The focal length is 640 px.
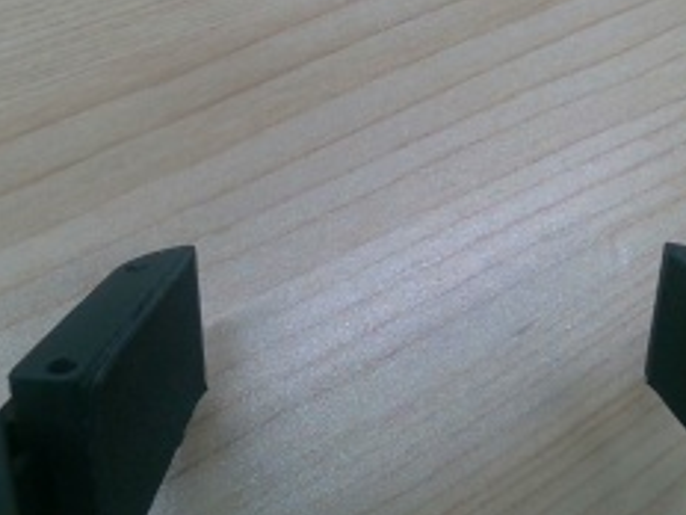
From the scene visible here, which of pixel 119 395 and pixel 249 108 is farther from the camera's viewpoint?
pixel 249 108

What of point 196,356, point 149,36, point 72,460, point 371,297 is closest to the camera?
point 72,460

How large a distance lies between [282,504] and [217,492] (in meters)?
0.011

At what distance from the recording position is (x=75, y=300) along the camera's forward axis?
0.388 ft

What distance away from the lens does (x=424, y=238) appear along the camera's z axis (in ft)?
0.415

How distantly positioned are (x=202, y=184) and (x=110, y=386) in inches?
2.64

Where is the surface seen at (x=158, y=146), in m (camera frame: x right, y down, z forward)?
(-0.038, -0.023, 0.131)

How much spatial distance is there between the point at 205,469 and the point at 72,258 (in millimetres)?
46

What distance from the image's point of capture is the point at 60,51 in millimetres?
139

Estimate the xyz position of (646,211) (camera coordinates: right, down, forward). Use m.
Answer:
(0.063, -0.010, 0.131)

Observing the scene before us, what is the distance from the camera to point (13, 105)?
0.438ft

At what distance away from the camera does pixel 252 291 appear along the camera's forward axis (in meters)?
0.121

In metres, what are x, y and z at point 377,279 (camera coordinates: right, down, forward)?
(0.007, 0.004, 0.123)

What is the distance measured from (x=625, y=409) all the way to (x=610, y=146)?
5.6 cm

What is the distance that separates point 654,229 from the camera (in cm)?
13.0

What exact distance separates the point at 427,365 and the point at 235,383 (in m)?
0.035

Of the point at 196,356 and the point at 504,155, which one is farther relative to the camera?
the point at 504,155

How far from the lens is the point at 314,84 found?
0.457 feet

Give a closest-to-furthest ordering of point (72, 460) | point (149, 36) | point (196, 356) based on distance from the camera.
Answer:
point (72, 460) → point (196, 356) → point (149, 36)

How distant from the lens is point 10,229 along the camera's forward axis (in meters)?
0.123

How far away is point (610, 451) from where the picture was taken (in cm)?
11.3

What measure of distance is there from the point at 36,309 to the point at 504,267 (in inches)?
3.45

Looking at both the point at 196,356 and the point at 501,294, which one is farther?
the point at 501,294
